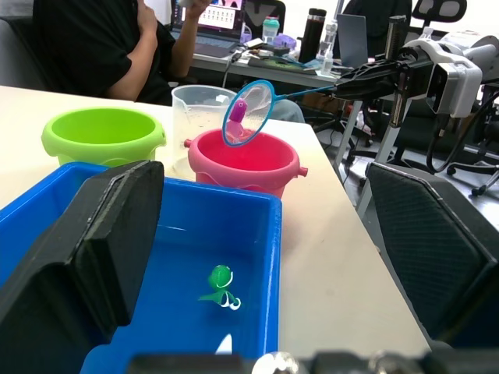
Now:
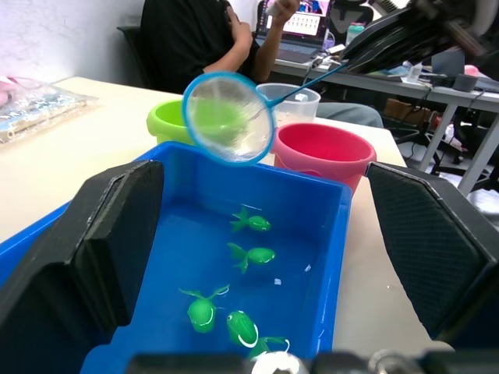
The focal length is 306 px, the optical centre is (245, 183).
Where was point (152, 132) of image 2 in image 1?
[49, 152]
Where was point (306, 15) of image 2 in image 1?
[221, 9]
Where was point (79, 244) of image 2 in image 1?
on the gripper
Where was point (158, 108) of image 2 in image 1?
[55, 122]
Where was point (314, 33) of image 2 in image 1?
[231, 27]
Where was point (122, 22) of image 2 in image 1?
[5, 10]
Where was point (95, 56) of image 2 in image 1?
out of view
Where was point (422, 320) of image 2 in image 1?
on the gripper
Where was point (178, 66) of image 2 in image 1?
[84, 63]
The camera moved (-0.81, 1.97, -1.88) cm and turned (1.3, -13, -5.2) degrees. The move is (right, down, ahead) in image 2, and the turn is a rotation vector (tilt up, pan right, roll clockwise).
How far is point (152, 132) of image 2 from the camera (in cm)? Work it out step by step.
Same point in image 1: (49, 152)
Lens distortion: small
Corrected for the turn = (49, 152) rotated by (-1.3, 13, 5.2) degrees = (139, 149)
Shift in y = 149 - 132 = 17 px
Pixels from centre = 149 - 183 = -34 px
Depth = (focal length * move down - pixels from centre * move ahead) / shift = (306 * 1.97 - (-34) * (-1.88)) / 17 = (602.82 - 63.92) / 17 = 538.9 / 17 = 31.7 cm
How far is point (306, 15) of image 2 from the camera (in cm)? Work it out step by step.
Same point in image 1: (221, 9)
Lens distortion: small
Corrected for the turn = (221, 9) rotated by (-1.3, 13, 5.2) degrees = (306, 17)
Shift in y = 17 - 15 = 2 px, too small to triangulate
Depth by eye ~ 150.2 cm
